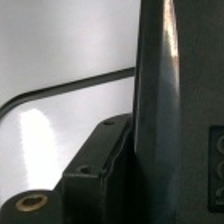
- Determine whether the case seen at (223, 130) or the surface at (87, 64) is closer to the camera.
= case seen at (223, 130)
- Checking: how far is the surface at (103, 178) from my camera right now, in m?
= 0.062
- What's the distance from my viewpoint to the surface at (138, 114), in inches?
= 3.2
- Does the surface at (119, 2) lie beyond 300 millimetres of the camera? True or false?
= false
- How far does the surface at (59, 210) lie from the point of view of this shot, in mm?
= 59
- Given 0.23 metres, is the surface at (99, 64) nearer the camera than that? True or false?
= true
